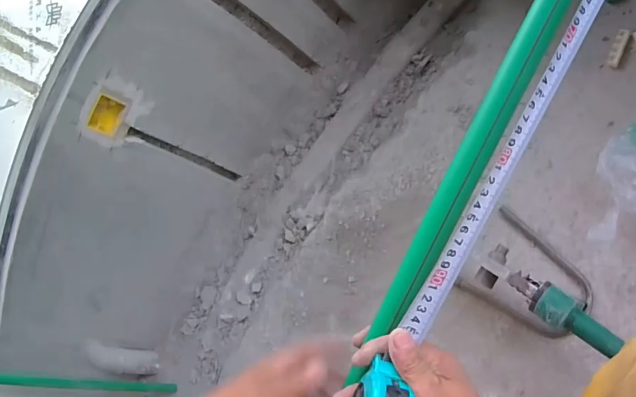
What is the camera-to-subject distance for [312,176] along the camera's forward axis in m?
1.11

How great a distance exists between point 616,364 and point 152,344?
4.254 ft

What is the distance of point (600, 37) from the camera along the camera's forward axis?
2.280 feet

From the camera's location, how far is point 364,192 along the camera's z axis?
3.084 feet

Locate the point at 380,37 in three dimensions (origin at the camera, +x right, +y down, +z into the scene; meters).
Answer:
(0.155, -0.447, 1.131)

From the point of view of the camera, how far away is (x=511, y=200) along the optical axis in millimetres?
722

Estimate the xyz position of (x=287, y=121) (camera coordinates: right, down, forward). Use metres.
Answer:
(-0.089, -0.210, 1.179)

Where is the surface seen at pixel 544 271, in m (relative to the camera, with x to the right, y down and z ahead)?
(0.379, 0.122, 0.646)

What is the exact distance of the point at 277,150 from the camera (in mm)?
1196

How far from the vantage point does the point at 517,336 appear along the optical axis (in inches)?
25.63

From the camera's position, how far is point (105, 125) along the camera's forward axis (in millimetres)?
893

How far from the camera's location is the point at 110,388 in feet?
3.84

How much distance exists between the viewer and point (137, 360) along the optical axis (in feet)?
3.83
